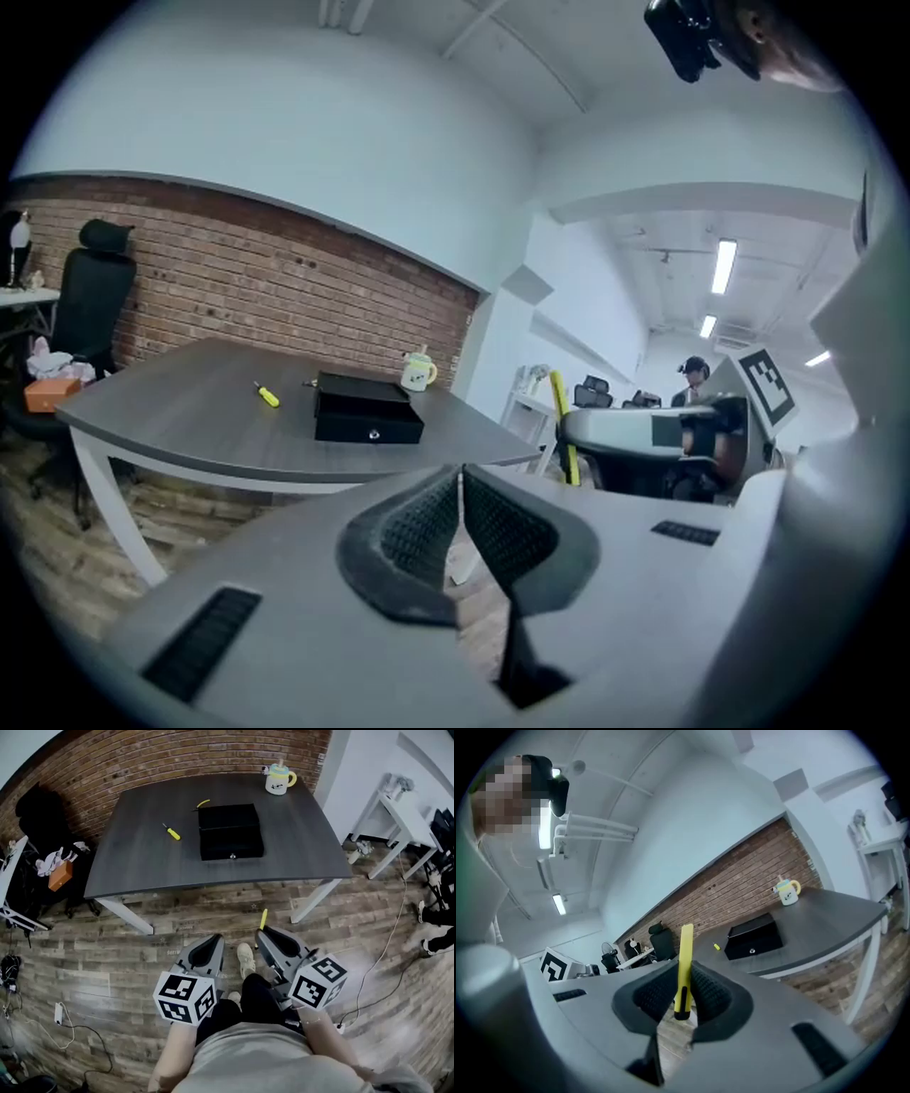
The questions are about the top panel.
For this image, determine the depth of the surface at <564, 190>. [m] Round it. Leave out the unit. 1.16
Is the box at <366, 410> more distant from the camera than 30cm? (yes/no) yes
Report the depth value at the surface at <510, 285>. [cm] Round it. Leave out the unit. 137
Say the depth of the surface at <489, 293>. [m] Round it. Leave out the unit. 1.41
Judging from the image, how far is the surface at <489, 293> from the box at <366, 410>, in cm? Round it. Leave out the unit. 116
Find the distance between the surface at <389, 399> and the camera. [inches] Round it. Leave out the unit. 22
